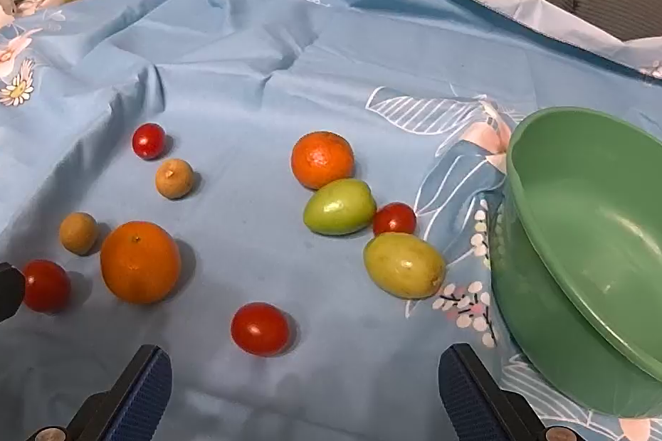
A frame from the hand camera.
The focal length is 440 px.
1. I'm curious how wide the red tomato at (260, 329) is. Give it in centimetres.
Approx. 2.8 centimetres
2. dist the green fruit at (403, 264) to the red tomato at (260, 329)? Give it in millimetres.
Approx. 81 millimetres
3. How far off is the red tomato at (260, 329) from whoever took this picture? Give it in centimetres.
Approx. 20.4 centimetres
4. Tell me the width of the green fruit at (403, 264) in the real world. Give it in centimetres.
Approx. 3.3 centimetres
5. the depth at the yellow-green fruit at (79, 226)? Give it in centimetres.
Approx. 24.3 centimetres
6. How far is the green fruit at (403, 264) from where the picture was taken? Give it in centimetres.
Approx. 22.7 centimetres
